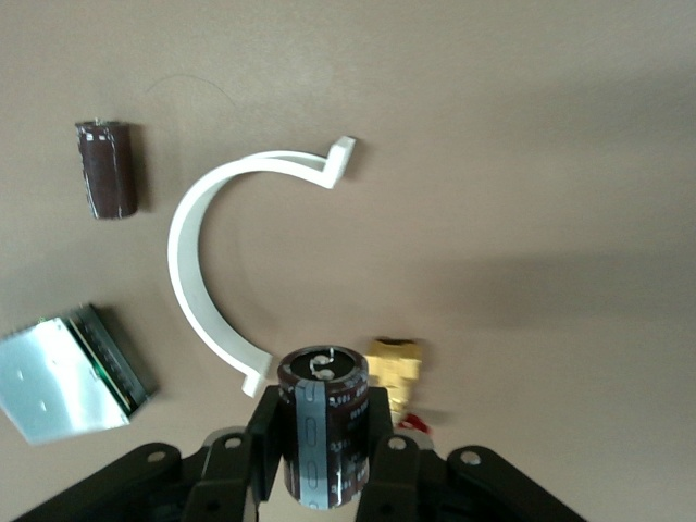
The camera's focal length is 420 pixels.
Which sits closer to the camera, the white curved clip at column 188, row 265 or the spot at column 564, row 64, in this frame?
the spot at column 564, row 64

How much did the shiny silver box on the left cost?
Can't tell from the photo.

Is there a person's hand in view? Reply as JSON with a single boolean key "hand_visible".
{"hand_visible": false}

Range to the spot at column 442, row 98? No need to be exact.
23 cm

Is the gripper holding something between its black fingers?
Yes, a dark cylinder.

